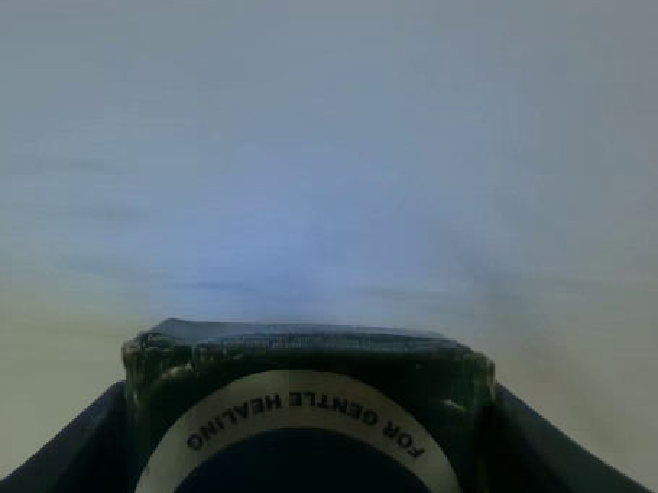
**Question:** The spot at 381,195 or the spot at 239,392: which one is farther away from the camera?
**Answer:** the spot at 381,195

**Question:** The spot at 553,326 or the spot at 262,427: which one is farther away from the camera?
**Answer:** the spot at 553,326

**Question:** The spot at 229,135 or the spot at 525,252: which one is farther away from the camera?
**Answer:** the spot at 525,252

